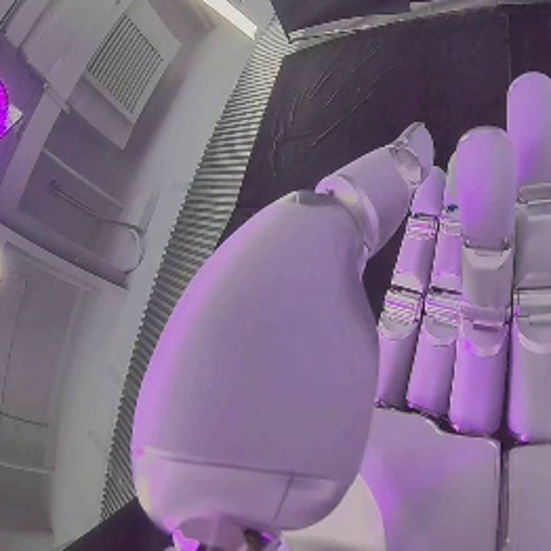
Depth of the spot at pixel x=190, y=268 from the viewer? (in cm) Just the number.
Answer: 138.9
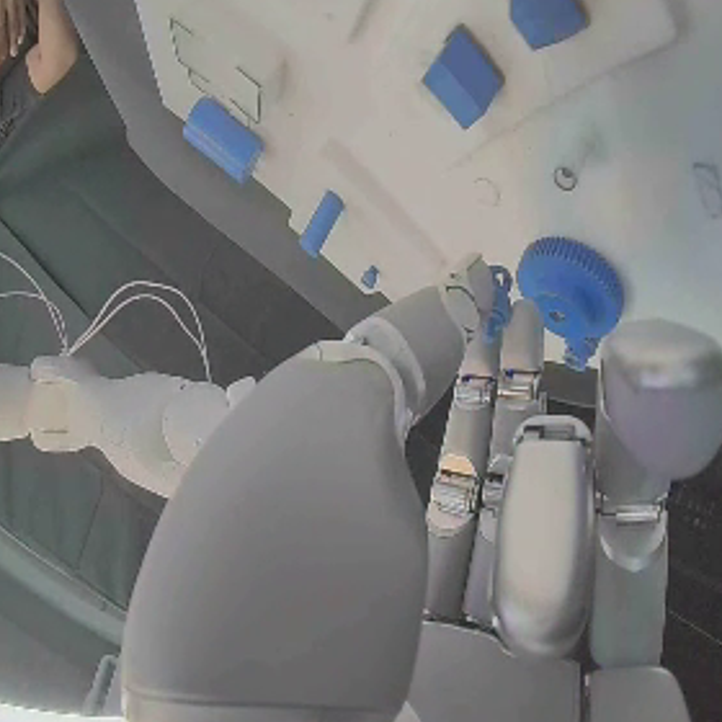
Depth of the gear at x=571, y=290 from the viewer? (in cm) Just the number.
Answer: 14.8
